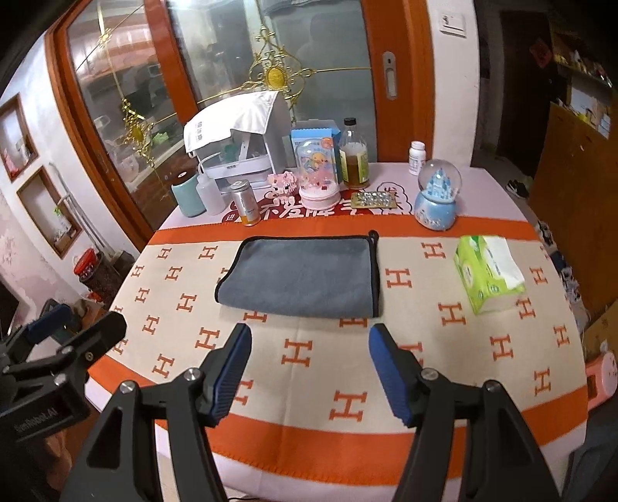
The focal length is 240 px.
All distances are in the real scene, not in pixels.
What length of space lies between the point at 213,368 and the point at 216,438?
12.35 inches

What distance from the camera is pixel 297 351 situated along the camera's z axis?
1.179ft

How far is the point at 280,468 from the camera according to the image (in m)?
0.238

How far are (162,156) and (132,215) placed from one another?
52.8cm

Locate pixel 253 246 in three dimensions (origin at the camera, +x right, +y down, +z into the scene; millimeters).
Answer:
(-125, -42, 518)

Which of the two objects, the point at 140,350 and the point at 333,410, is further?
the point at 140,350

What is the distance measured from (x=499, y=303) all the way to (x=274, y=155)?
2.217 feet

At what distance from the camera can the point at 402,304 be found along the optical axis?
0.380 meters

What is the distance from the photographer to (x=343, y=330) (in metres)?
0.371

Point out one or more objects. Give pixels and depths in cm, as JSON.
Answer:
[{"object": "green tissue pack", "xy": [488, 274], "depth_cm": 31.0}, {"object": "white box", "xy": [235, 146], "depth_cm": 61.9}, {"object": "can", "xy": [245, 203], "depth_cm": 55.0}, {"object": "pill blister", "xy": [374, 200], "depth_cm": 57.5}, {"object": "blue snow globe", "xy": [436, 201], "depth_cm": 43.1}, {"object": "teal jar", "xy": [187, 195], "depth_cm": 63.2}]

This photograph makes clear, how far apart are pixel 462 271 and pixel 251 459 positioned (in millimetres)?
475

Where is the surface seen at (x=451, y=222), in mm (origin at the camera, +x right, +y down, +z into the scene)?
(313, -96, 452)

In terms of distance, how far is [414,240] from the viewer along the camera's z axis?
18.48 inches

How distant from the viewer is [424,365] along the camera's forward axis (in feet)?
1.002

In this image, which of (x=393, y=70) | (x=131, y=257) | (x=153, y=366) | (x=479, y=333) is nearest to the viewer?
(x=479, y=333)

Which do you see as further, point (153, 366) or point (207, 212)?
point (207, 212)

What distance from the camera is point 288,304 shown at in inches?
15.62

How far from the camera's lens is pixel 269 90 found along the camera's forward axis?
1.961ft
